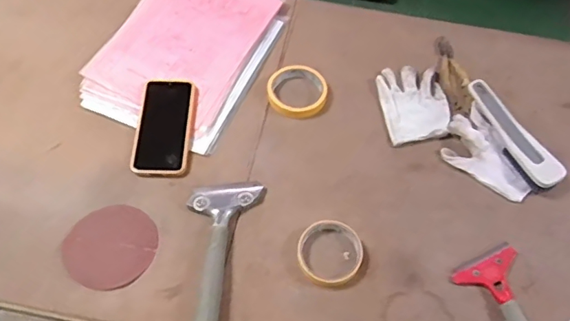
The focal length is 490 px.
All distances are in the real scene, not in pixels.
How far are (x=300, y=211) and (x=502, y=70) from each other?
429 mm

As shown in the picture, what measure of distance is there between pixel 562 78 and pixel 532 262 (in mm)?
343

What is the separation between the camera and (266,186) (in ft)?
2.367

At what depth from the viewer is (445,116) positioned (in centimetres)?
76.8

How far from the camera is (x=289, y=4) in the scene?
0.907 meters

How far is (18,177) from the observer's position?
28.85 inches

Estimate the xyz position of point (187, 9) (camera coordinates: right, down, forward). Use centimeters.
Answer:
(-17.1, -26.4, 87.6)

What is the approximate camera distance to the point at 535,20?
116.5cm

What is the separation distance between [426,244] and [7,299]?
21.93 inches

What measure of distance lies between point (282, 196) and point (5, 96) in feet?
1.531

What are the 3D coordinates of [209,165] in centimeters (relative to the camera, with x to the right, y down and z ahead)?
(-11.2, 0.8, 73.5)

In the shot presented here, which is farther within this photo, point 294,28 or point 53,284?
point 294,28

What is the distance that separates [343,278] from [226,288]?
152 mm

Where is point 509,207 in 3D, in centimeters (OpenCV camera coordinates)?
(32.7, 6.9, 69.8)

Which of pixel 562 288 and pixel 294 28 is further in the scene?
pixel 294 28

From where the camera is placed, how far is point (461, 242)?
67.6 centimetres

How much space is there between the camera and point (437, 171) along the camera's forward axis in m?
0.728

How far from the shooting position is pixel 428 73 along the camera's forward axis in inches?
31.89

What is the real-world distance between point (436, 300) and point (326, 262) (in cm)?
15.4

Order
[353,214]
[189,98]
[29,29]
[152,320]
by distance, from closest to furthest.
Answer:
[152,320], [353,214], [189,98], [29,29]

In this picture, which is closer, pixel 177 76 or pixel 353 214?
pixel 353 214

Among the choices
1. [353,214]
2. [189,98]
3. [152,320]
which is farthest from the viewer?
[189,98]

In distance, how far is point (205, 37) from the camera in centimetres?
84.1
